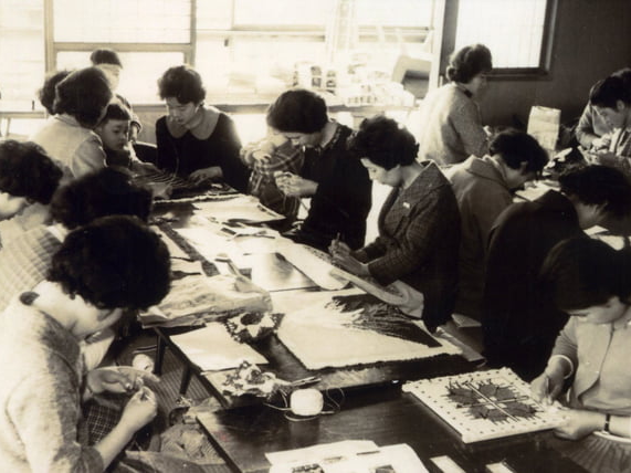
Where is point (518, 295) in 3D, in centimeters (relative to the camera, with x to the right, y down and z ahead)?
(81, 24, 337)

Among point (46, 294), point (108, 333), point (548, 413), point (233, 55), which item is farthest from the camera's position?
point (233, 55)

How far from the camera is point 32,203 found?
3.20m

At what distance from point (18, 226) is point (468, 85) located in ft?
9.69

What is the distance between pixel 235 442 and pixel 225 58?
7.84 m

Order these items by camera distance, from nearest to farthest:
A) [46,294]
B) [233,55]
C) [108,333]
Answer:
1. [46,294]
2. [108,333]
3. [233,55]

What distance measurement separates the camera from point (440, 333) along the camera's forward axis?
3.18m

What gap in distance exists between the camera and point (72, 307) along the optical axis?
2079 mm

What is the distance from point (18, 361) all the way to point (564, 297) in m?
1.49

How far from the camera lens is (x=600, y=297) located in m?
2.40

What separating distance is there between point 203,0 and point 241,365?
7.55 m

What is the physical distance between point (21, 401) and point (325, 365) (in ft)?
3.80

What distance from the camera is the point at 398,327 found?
3187 mm

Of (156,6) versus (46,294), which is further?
(156,6)

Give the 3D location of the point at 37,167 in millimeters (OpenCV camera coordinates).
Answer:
(-1008, -250, 3084)

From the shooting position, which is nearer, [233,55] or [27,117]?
[27,117]

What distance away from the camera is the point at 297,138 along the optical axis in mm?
4142

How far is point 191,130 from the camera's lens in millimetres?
5144

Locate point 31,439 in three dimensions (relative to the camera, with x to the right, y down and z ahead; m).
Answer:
(-0.64, 0.46, 1.92)

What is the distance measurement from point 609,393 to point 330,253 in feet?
5.16

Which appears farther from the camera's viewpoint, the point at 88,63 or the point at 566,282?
the point at 88,63

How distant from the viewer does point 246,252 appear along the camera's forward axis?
13.2 feet

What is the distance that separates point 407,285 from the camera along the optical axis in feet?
11.7
